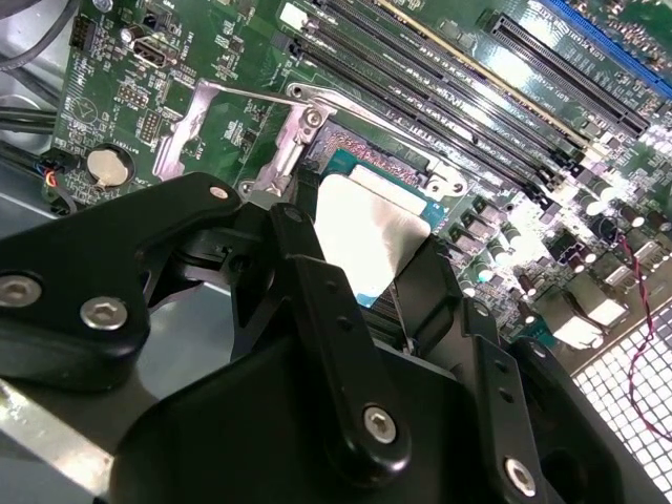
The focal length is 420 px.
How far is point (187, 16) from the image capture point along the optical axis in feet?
0.58

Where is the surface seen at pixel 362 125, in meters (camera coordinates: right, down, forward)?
(0.014, -0.059, 0.198)

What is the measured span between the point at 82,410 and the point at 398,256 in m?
0.11

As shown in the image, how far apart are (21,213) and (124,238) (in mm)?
184

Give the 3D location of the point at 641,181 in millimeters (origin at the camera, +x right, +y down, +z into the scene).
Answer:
(158, -36, 212)

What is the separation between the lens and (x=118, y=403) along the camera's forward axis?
0.06 meters

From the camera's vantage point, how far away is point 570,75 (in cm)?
18.1

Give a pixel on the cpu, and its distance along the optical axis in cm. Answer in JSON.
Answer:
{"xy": [366, 235], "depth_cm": 14.7}

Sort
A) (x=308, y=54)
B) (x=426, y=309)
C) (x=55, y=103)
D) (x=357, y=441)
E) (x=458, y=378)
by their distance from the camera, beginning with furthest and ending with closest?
(x=55, y=103) → (x=308, y=54) → (x=426, y=309) → (x=458, y=378) → (x=357, y=441)

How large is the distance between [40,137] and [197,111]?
0.13 m

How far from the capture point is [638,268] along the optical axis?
221 millimetres

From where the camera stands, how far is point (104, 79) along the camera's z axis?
19.0cm

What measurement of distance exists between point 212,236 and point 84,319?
0.140 ft

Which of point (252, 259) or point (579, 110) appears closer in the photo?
point (252, 259)

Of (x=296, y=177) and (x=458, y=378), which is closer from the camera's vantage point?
(x=458, y=378)

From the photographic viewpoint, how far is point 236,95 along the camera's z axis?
0.634ft

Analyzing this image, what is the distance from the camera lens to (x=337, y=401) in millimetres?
62

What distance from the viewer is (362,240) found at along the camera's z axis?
14.8 centimetres
